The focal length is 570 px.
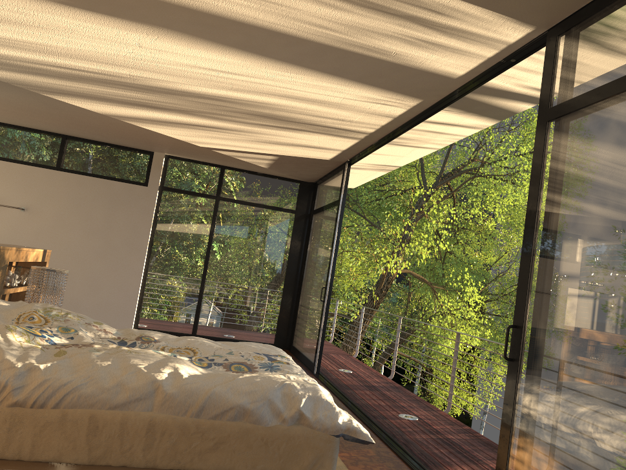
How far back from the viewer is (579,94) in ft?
8.05

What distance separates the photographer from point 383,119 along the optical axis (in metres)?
4.67

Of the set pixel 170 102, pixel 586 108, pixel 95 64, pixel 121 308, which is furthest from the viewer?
pixel 121 308

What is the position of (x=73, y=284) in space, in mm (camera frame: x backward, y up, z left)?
(-7785, -653, 3145)

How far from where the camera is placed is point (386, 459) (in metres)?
3.65

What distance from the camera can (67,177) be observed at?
7.83 meters

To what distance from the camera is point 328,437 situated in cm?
238

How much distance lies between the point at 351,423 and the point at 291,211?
620 centimetres

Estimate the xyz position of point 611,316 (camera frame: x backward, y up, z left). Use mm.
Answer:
(-2044, -302, -1103)

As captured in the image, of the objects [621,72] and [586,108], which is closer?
[621,72]

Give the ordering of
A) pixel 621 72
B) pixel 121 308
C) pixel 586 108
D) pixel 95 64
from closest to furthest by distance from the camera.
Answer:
pixel 621 72
pixel 586 108
pixel 95 64
pixel 121 308

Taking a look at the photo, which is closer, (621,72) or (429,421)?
(621,72)

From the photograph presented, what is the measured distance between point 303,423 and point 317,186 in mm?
6073

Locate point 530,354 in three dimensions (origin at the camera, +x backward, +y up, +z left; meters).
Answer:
(-2.50, -0.54, -0.97)

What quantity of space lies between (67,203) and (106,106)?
3.84 metres

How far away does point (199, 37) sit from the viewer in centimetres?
301

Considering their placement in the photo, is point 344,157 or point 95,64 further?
point 344,157

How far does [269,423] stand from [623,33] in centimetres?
214

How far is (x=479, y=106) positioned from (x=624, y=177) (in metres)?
2.31

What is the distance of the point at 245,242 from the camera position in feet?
27.4

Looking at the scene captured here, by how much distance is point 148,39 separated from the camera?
3047mm

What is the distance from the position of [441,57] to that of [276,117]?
1.81 m

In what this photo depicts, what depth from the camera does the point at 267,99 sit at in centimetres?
414
